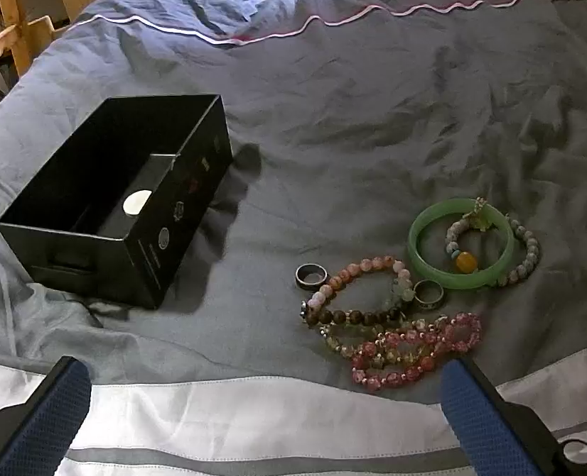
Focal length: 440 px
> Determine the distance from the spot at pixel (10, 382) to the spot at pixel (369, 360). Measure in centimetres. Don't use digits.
Twenty-one centimetres.
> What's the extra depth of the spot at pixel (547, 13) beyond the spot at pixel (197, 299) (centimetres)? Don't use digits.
Eighteen centimetres.
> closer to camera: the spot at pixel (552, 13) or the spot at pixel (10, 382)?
The spot at pixel (10, 382).
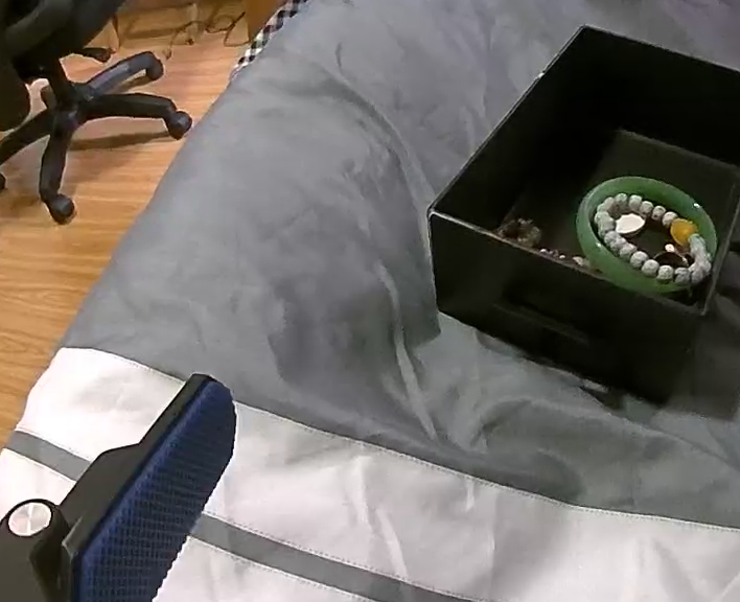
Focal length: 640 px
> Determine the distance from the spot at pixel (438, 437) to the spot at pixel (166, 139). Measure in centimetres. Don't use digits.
One hundred thirty-eight centimetres.
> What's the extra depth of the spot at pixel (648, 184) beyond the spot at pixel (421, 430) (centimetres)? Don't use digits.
Eight centimetres.
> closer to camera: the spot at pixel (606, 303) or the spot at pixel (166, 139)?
The spot at pixel (606, 303).
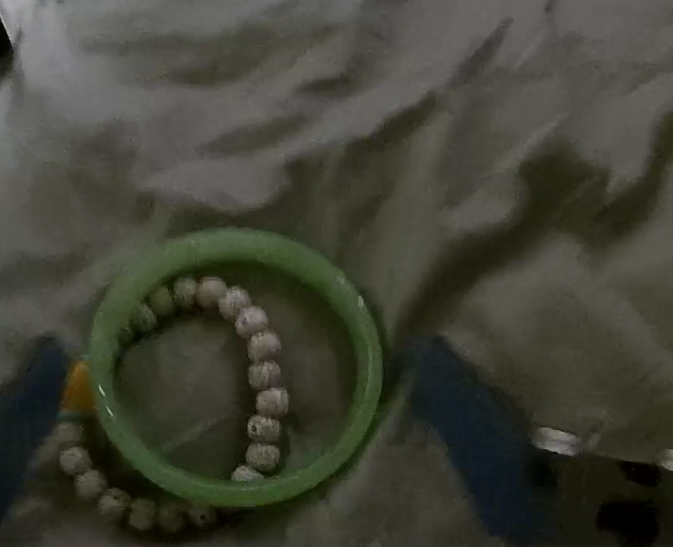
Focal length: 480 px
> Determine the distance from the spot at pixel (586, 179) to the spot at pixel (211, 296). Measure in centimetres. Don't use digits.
Twelve centimetres.
